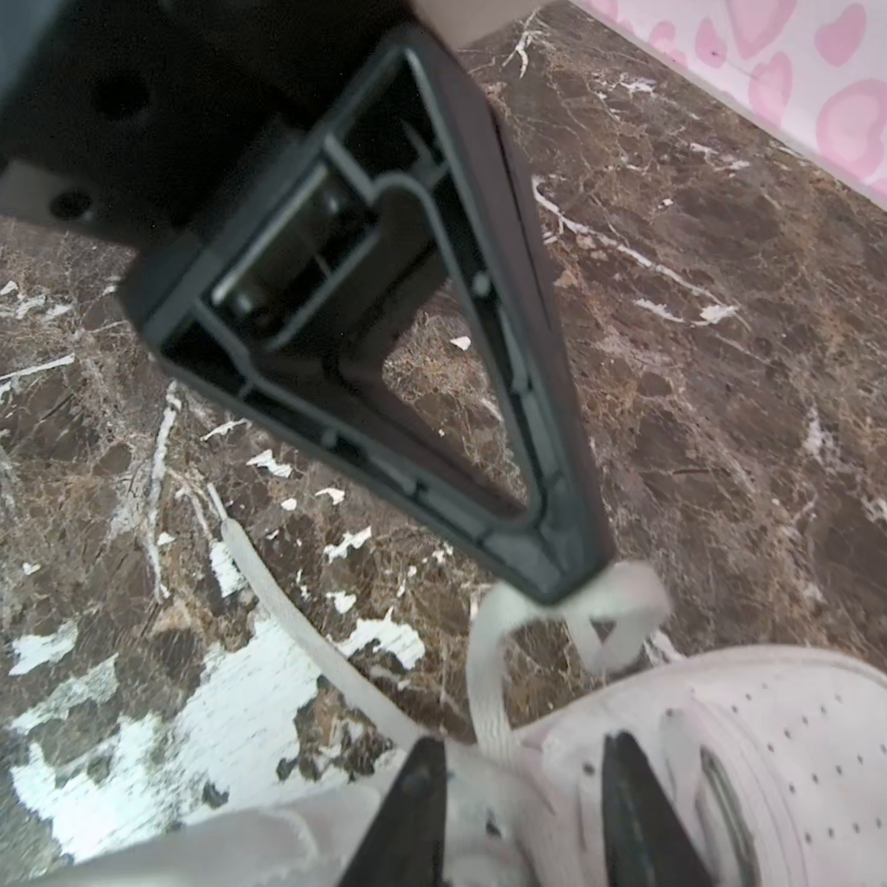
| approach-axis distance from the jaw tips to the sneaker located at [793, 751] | 3.9 cm |
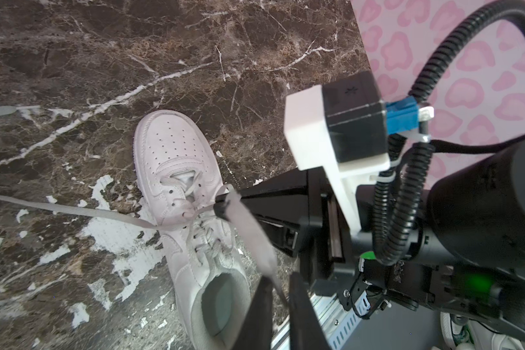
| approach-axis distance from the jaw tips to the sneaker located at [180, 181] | 15.1 cm |
